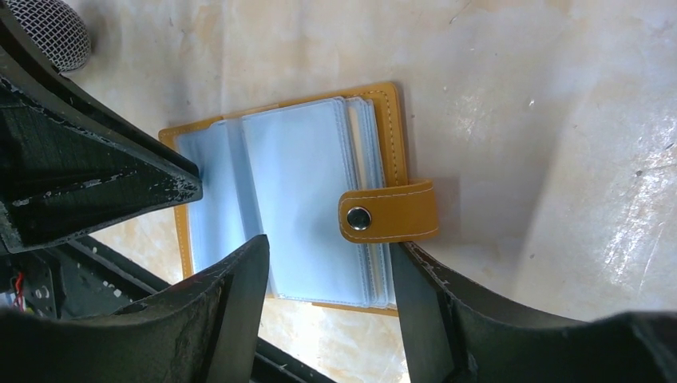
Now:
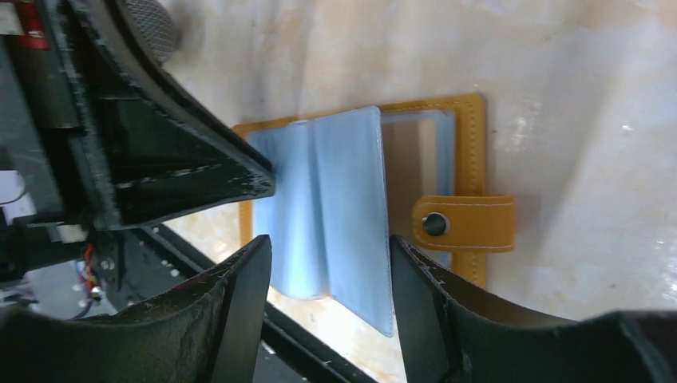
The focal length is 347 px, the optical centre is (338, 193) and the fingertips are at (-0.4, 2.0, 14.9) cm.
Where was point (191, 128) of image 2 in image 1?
[95, 135]
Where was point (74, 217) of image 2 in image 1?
out of view
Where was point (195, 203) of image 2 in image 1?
[112, 214]
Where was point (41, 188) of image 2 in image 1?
out of view
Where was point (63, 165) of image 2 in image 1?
out of view
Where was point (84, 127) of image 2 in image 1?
out of view
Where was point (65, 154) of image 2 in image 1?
out of view
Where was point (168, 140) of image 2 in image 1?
[71, 149]
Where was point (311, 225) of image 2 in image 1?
[246, 226]
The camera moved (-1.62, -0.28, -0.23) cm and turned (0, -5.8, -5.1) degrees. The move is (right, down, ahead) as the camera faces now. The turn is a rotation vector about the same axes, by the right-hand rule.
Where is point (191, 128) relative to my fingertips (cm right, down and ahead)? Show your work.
Same point in image 1: (95, 135)
Lens distortion: small
Corrected for the turn = (95, 135) rotated by (0, 5.8, 5.1) degrees = (150, 120)
Shift in x = 150 − 191 = -41 px
Pixels from centre = 150 − 338 = -188 px
Depth = (focal length × move right − pixels from centre × move ahead) / shift = (347 × (-1.62) − (-188) × (-0.23)) / (-41) = (-562.14 − 43.24) / (-41) = -605.38 / (-41) = 14.8 cm
Right of the camera = (x − centre x) × depth / focal length = (191 − 338) × 14.8 / 347 = -6.3 cm
Down from the camera = (y − centre y) × depth / focal length = (128 − 193) × 14.8 / 347 = -2.8 cm
Offset = (right, down, depth) − fingertips = (-6.3, -2.8, 14.8) − (-0.4, 2.0, 14.9) = (-5.9, -4.8, -0.1) cm
Between the fingers? no
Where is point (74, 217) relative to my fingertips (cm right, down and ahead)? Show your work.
Same point in image 1: out of view, so can't triangulate
Depth ≈ 14.2 cm
Right of the camera ≈ -11.0 cm
Down from the camera ≈ 1.0 cm
Offset = (right, down, depth) − fingertips = (-11.0, 1.0, 14.2) − (-0.4, 2.0, 14.9) = (-10.6, -1.0, -0.7) cm
Between the fingers? no
